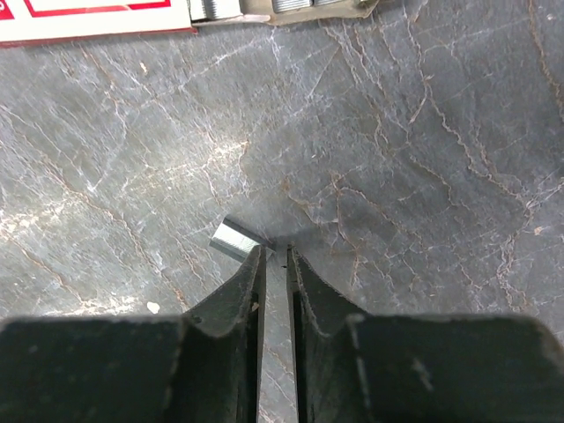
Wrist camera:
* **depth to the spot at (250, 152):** 13.7cm
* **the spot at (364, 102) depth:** 12.6cm
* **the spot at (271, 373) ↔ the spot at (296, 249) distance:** 8.3cm
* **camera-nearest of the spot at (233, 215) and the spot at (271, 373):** the spot at (233, 215)
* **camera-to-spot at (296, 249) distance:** 15.1cm
